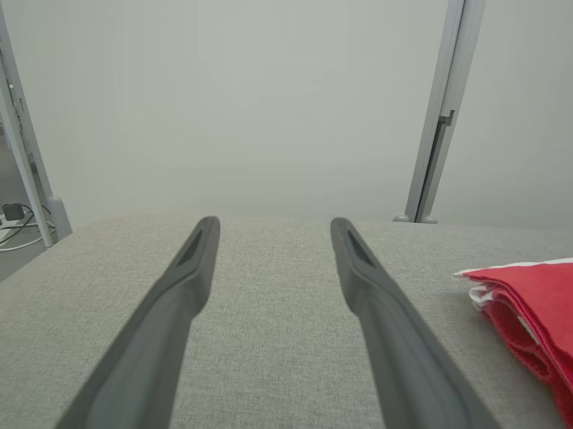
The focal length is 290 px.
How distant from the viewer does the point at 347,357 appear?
23.5 cm

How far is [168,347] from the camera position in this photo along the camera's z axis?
0.214 feet

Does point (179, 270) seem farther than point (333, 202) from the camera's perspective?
No

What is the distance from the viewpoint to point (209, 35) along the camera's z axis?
615mm

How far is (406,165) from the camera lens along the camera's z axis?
0.709 m

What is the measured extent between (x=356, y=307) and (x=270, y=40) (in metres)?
0.664

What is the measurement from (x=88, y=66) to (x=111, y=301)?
64.7 cm

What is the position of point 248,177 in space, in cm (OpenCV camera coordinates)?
(-9.9, -9.8, 76.0)

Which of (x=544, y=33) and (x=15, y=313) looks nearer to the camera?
(x=15, y=313)

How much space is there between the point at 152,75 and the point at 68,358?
2.068 feet

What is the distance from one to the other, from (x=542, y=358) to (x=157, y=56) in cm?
79.1

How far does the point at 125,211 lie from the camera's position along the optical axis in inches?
33.26

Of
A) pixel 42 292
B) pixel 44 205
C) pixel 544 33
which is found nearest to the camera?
pixel 42 292

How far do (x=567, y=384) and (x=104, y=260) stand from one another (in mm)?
440

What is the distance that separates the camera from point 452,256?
0.364 metres

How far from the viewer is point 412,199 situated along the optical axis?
75.2 centimetres

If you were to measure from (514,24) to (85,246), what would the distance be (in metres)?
0.856

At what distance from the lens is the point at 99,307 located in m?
0.285

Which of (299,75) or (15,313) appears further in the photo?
(299,75)

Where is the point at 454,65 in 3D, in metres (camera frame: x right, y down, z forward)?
(0.354, -0.314, 0.604)

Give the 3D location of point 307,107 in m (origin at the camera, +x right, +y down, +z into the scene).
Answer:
(0.048, -0.246, 0.666)

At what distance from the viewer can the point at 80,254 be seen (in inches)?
14.80

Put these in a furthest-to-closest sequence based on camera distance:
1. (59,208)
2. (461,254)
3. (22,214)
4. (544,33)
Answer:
(22,214) > (59,208) > (544,33) > (461,254)
